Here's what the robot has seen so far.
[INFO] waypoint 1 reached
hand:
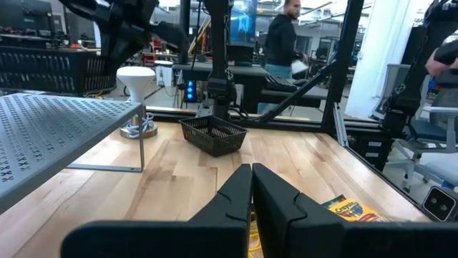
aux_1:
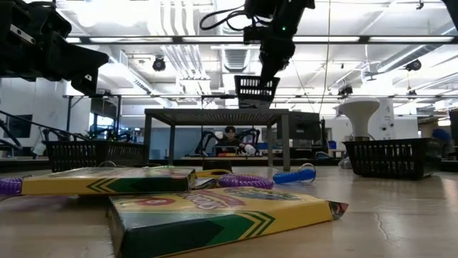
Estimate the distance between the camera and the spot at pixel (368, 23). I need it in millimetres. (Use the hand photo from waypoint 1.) 3345
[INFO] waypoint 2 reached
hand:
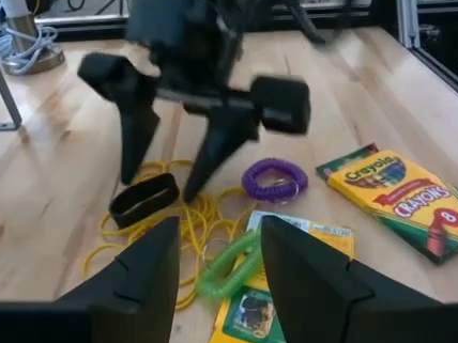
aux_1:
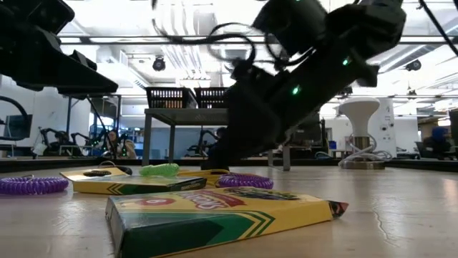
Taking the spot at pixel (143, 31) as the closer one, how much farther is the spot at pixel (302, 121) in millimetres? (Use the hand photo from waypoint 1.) 485
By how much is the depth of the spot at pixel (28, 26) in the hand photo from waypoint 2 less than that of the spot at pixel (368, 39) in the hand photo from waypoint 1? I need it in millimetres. 2879
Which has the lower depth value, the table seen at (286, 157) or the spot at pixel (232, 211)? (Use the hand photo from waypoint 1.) spot at pixel (232, 211)
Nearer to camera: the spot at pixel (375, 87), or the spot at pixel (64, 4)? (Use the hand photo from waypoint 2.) spot at pixel (375, 87)
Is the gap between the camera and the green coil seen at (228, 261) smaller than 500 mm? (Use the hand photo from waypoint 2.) Yes.
